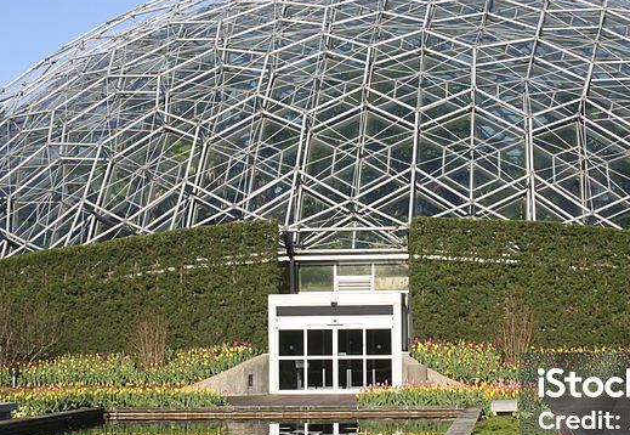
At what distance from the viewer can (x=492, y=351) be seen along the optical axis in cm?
3226

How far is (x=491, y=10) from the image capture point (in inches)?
1734

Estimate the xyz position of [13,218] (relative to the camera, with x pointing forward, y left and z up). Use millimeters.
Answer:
(41240, 10189, -33)

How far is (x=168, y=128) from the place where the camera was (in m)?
40.6

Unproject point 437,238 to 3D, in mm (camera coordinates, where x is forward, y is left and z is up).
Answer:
(34614, -3583, -618)

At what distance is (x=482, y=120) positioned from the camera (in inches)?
1509

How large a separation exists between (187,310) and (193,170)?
5.39 m

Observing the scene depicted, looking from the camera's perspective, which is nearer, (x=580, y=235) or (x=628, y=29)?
(x=580, y=235)

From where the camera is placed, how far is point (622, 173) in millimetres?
37042

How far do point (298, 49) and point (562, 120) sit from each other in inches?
407

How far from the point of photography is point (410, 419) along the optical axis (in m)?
26.1

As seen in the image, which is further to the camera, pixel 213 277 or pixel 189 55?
pixel 189 55

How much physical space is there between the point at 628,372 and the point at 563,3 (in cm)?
3180

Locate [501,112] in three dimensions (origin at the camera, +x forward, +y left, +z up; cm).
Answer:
(3868, -611, 343)

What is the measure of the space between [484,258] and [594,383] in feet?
58.9

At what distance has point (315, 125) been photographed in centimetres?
3881

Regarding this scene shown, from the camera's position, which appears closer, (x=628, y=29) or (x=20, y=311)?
(x=20, y=311)

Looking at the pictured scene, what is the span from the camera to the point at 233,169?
38.6 metres

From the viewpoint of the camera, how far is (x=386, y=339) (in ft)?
115

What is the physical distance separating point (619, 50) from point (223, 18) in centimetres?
1497

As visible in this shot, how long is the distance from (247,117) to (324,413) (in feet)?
49.2
